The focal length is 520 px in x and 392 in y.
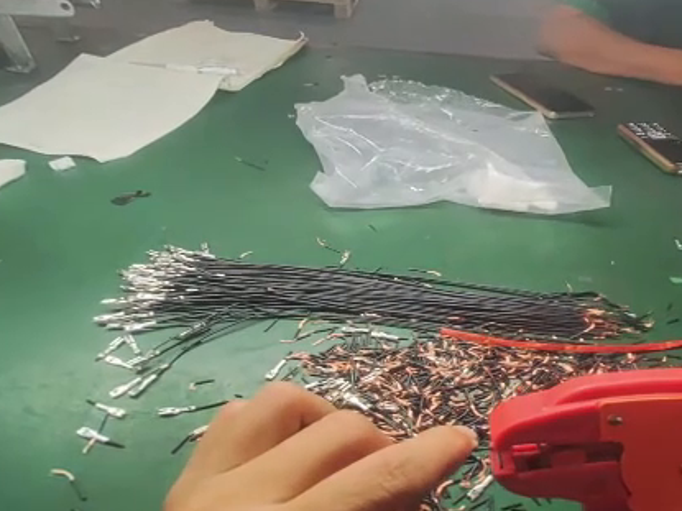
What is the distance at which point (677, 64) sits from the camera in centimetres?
65.8

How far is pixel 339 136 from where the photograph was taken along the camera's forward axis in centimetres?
47.2

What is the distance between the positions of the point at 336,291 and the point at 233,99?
0.406 m

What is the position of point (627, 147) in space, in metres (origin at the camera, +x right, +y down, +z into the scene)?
(0.326, -0.166, 0.545)

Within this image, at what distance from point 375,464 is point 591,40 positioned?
2.811 ft

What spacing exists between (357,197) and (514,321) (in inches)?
7.61

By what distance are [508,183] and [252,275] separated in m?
0.227

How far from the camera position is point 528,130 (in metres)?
0.547

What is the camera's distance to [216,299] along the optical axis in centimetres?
35.3

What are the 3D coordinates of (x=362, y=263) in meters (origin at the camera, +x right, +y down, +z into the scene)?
(0.018, 0.008, 0.387)

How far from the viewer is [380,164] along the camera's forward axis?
45.7cm

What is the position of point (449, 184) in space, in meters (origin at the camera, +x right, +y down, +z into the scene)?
(0.098, -0.085, 0.457)

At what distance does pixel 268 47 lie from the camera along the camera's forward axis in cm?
75.1

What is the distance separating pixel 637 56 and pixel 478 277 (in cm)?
61.3

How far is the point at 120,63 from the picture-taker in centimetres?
69.7

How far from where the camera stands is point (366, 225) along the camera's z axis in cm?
42.9

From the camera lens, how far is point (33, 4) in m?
0.633
